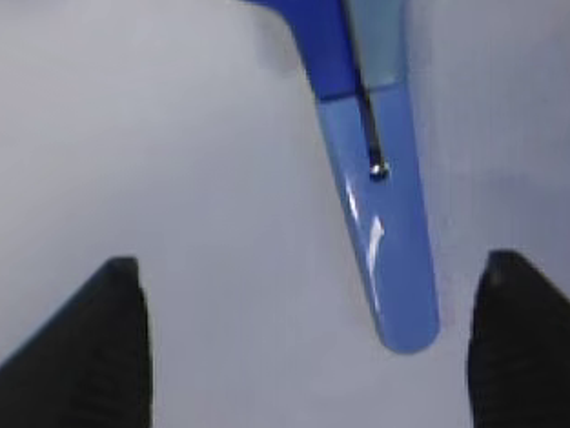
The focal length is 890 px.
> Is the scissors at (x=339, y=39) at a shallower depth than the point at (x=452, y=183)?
yes
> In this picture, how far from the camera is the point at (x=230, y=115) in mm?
179 mm
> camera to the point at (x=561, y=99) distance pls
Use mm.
178 mm
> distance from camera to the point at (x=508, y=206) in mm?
192 mm
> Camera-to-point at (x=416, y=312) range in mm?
201 mm
